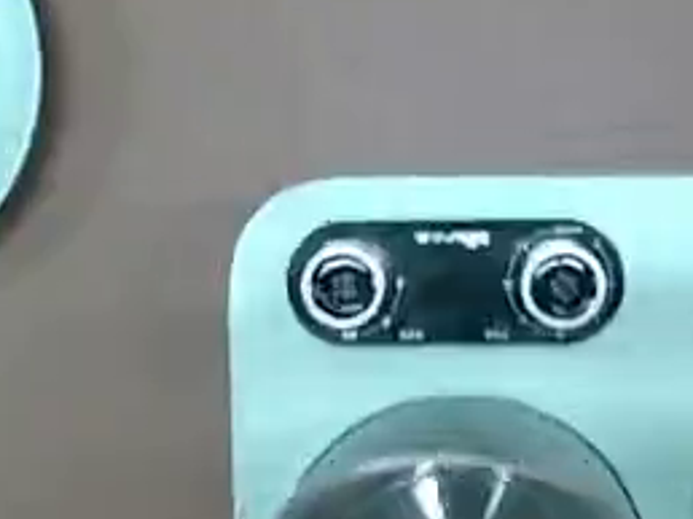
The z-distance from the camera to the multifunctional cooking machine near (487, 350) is 41.8 cm.
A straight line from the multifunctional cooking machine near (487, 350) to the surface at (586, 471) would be 6.3 cm long.
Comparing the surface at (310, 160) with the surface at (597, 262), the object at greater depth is the surface at (310, 160).
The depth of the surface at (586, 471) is 38.9 cm.
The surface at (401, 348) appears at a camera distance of 42.2 cm.
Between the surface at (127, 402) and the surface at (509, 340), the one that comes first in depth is the surface at (509, 340).
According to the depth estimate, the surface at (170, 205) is 48.8 cm from the camera.
